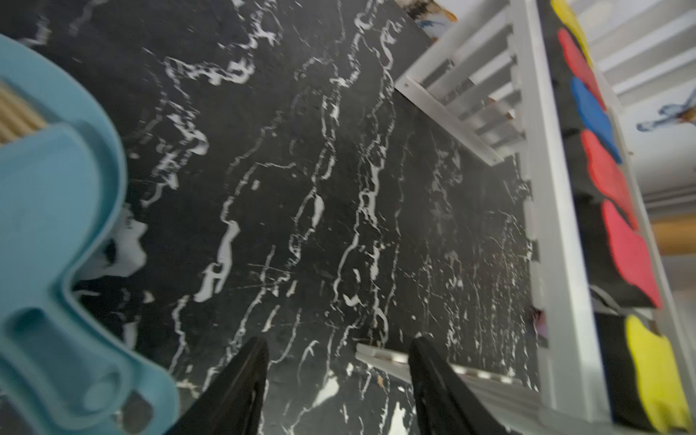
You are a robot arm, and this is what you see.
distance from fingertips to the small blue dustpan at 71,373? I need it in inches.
Something like 4.3 inches.
